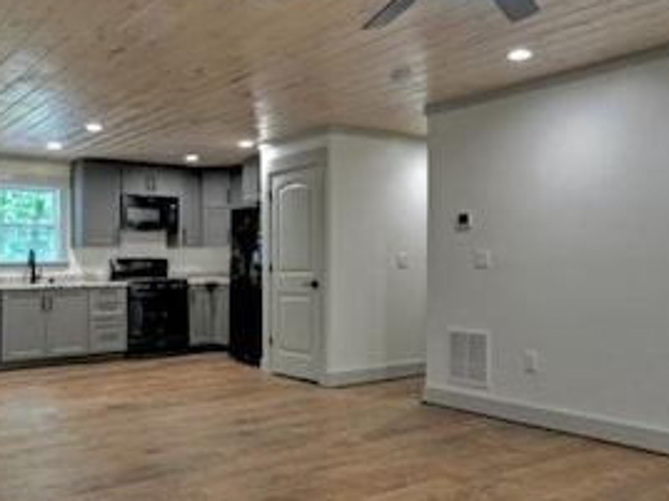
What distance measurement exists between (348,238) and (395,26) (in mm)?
2968

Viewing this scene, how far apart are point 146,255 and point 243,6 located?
5797 millimetres

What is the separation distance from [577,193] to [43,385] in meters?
4.81

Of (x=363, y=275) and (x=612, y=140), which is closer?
(x=612, y=140)

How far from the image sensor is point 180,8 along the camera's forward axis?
3403mm

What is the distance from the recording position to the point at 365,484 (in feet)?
11.9

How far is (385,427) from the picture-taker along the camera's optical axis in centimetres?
486

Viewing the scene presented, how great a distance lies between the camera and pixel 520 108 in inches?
202

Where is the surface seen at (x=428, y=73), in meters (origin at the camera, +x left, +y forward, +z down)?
(-0.60, 4.75, -1.15)

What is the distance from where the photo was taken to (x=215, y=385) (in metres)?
6.47

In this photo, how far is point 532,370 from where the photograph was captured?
5010mm

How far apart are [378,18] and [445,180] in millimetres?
3030

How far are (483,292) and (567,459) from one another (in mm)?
1504

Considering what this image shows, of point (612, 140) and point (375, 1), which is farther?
point (612, 140)

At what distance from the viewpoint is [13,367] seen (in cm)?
730

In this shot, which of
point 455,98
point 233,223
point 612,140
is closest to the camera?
point 612,140

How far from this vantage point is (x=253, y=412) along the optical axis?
532 cm

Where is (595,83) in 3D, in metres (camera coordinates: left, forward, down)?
(-1.65, 4.70, -1.06)

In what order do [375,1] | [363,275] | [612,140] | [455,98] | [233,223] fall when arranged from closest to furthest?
[375,1], [612,140], [455,98], [363,275], [233,223]

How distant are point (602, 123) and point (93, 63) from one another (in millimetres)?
3173

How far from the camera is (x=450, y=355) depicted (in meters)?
5.56

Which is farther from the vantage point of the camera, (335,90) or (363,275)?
(363,275)

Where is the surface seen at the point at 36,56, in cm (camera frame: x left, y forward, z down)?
(175, 417, -113)
